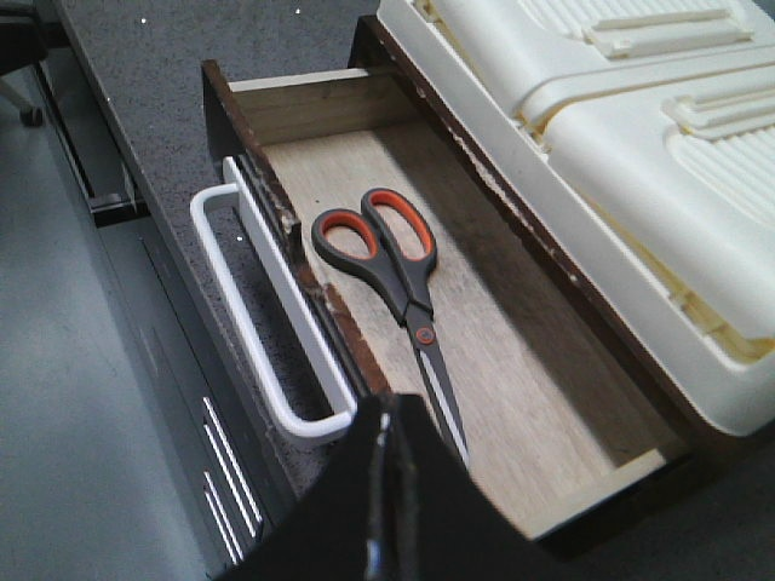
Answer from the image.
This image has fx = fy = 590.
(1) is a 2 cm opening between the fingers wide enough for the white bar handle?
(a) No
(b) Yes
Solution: a
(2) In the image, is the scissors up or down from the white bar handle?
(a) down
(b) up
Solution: b
